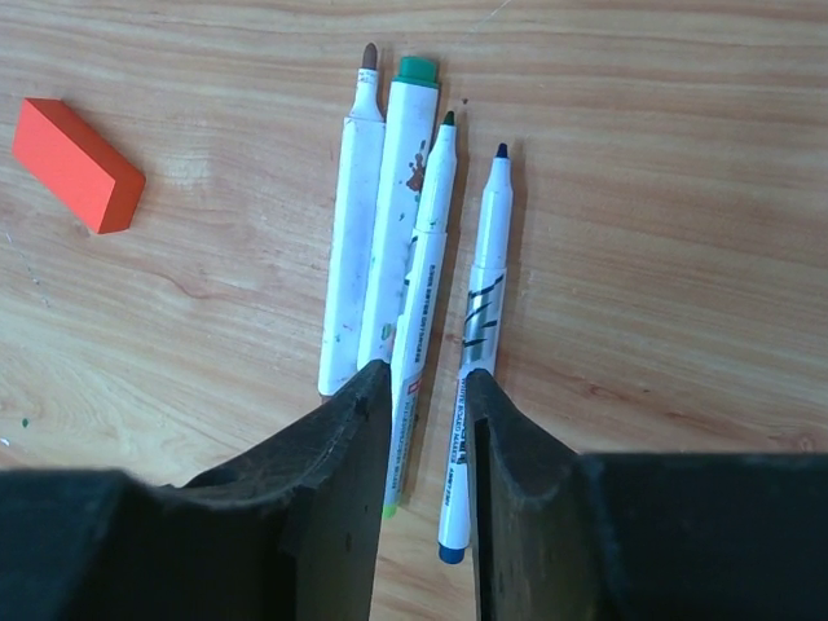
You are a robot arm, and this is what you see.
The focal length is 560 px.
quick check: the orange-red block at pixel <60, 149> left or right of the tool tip left
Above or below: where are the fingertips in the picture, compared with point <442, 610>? above
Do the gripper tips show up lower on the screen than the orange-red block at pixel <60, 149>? yes
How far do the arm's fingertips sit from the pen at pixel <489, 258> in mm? roughly 36 mm
